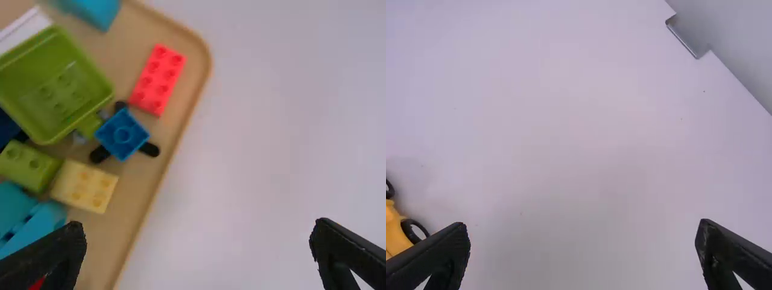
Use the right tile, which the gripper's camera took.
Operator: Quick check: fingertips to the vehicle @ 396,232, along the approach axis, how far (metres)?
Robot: about 0.044 m
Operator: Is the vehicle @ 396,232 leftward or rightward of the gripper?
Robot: left
